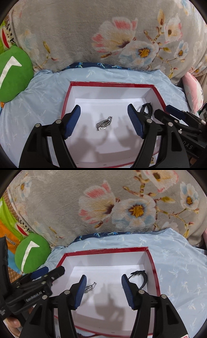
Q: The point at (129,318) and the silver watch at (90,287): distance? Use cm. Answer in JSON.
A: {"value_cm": 16.8}
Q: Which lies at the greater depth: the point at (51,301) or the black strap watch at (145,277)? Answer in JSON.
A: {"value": "black strap watch at (145,277)"}
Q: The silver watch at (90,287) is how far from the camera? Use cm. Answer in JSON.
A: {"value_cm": 26.7}
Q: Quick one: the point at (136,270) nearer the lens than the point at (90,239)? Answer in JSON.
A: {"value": true}
